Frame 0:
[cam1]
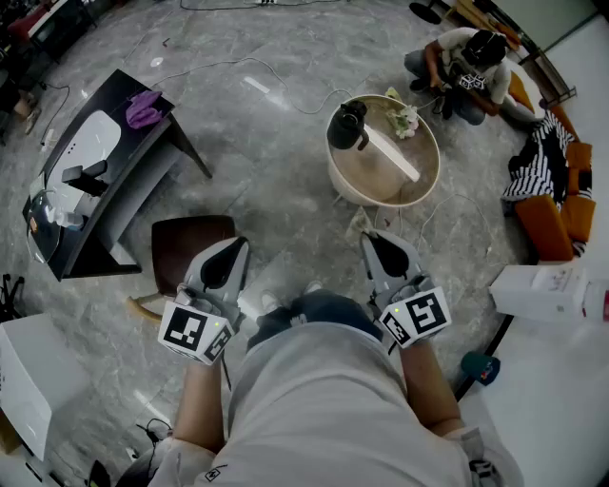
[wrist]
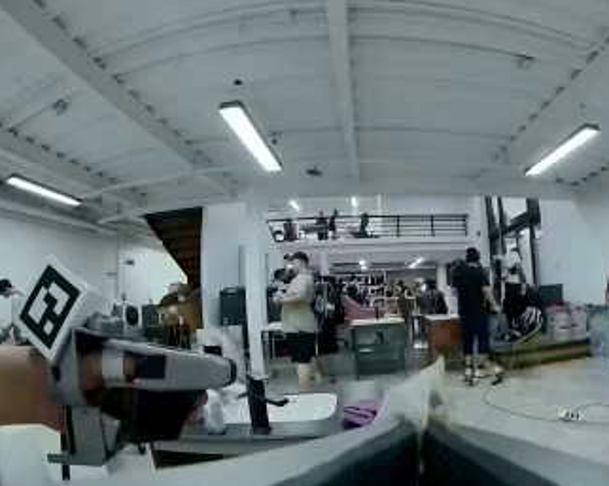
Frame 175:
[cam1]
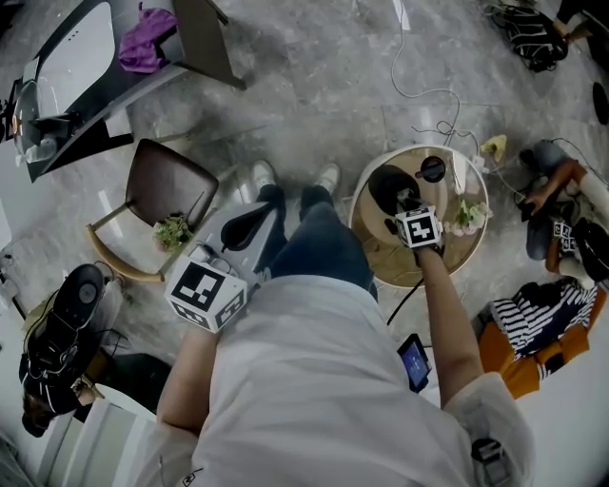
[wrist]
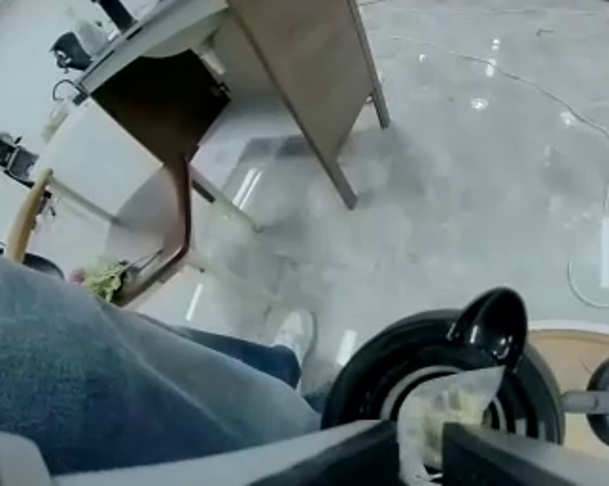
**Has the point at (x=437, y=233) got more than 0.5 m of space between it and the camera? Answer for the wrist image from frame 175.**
yes

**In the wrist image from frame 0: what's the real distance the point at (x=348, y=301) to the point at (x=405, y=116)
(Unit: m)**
2.83

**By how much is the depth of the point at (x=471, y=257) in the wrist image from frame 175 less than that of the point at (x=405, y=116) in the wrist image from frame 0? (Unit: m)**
1.99

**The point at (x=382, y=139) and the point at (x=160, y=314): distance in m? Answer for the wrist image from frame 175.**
1.22

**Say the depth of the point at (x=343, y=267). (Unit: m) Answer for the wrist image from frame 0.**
6.00

